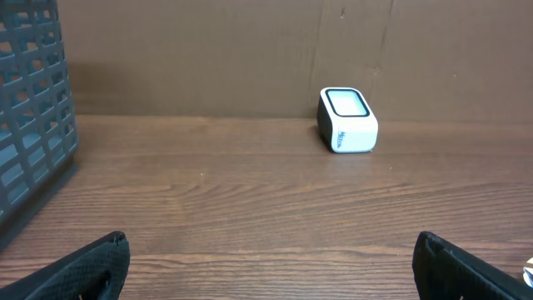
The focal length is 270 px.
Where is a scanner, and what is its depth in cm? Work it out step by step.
Location: (347, 119)
Endpoints: (317, 120), (376, 120)
Span in pixels = 376 - 317 = 59 px
Physical span: about 11.1 cm
Distance = focal length * physical span / span in pixels = 270 * 11.1 / 59 = 50.8 cm
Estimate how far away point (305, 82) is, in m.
0.604
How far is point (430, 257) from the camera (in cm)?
7.8
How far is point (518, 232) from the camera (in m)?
0.351
